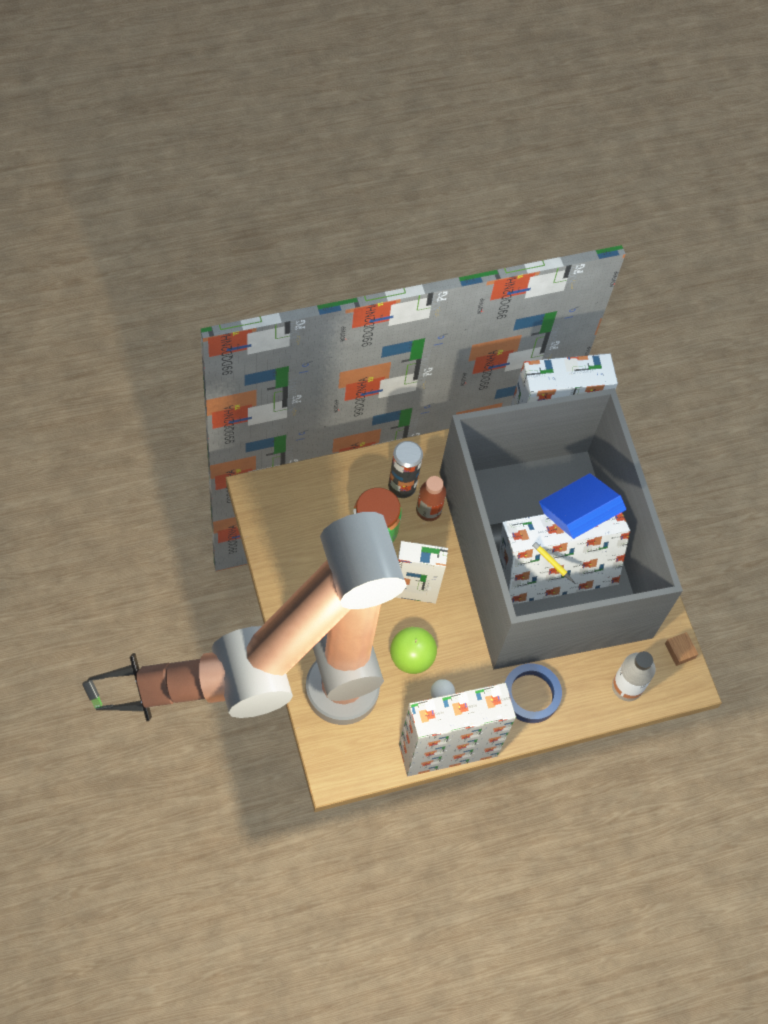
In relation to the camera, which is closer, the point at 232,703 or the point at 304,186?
the point at 232,703

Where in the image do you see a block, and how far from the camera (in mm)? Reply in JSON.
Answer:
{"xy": [681, 649], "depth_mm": 2802}

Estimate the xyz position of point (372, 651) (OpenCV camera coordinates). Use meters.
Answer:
(-0.019, 0.230, 2.590)

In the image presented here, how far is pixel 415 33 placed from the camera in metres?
4.273

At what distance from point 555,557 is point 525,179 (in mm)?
1642

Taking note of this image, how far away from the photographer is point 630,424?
12.418 ft

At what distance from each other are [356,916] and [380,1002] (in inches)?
6.97

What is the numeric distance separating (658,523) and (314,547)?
2.044 feet

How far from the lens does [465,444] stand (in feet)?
8.946

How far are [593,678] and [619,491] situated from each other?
0.341m

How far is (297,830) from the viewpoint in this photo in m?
3.294

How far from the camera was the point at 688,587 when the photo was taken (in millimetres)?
3607

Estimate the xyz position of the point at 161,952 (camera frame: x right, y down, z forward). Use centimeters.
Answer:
(-44.9, 88.8, 316.6)

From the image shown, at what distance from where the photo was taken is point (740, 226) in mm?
4069

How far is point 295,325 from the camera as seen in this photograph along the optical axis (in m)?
2.701

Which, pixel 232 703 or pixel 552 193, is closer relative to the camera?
pixel 232 703

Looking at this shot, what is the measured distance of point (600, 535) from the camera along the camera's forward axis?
107.34 inches
